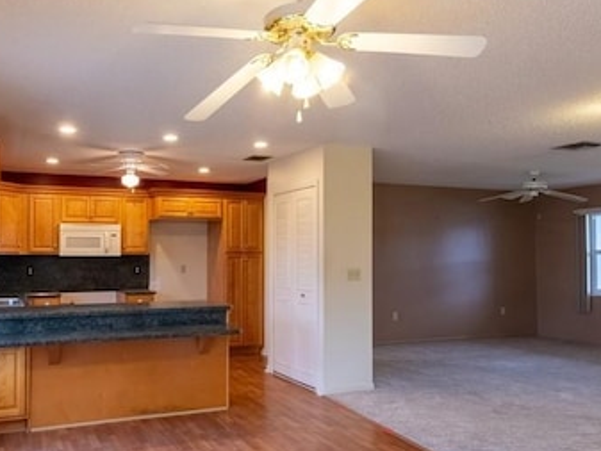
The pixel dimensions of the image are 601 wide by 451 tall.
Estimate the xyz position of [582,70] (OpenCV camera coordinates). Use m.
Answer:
(1.57, -0.89, 3.41)

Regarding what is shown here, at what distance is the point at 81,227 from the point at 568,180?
6957mm

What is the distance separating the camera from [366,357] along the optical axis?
5383mm

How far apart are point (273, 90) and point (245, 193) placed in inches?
198

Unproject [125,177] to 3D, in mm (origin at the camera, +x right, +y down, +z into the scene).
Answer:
(-1774, -488, 5096)

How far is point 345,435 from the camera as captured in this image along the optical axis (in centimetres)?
396

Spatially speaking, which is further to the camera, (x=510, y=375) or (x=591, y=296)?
(x=591, y=296)

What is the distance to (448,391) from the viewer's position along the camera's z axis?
5.40m

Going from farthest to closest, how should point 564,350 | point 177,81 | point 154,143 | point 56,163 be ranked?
1. point 564,350
2. point 56,163
3. point 154,143
4. point 177,81

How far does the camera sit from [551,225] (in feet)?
31.0

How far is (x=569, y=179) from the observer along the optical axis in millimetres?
8334

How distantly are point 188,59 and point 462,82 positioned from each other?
1739 millimetres

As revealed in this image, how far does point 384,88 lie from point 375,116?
719 millimetres

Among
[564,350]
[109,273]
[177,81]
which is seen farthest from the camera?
[564,350]

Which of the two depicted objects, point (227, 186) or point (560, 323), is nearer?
point (227, 186)

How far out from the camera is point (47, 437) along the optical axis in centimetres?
354

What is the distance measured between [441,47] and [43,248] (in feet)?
18.1

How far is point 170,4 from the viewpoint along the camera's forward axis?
220cm

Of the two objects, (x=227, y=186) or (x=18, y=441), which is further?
(x=227, y=186)

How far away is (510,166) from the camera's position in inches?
275

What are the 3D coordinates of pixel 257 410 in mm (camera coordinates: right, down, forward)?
(-387, 1598, 4477)

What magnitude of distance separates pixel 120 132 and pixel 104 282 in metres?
3.15

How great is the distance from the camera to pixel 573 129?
4.97m
